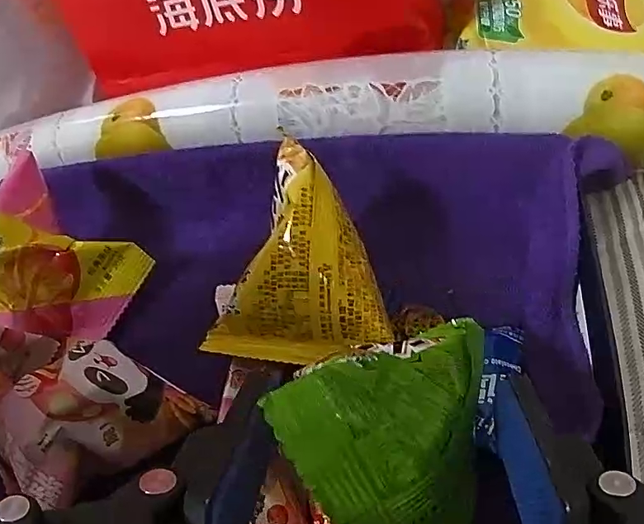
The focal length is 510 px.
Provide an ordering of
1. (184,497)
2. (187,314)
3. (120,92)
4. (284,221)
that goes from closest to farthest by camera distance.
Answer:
(184,497)
(284,221)
(187,314)
(120,92)

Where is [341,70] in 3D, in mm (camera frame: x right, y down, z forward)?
(7, -88, 223)

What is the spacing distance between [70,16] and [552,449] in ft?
1.10

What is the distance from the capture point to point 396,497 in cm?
9.4

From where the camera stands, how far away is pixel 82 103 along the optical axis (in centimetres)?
33.8

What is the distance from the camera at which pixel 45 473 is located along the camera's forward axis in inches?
5.35

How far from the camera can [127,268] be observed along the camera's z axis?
22.5 centimetres

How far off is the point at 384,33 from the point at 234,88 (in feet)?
0.27

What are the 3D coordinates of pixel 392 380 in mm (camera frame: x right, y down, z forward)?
(14, 24, 102)

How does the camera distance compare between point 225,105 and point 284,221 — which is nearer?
point 284,221

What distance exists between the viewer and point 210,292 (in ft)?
0.75

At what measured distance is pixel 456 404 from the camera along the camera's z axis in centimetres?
10.7

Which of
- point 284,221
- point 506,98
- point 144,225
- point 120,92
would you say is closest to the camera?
point 284,221

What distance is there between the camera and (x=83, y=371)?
0.16 m

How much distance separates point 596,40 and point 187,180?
0.24 meters

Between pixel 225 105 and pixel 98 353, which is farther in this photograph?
pixel 225 105

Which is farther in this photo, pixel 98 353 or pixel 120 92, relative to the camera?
pixel 120 92

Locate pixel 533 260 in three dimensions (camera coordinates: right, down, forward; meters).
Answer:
(0.079, 0.000, 0.179)

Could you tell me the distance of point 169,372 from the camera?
0.21 m

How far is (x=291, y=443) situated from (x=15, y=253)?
167 mm

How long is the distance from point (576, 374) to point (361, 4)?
0.653ft

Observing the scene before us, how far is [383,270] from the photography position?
0.21m
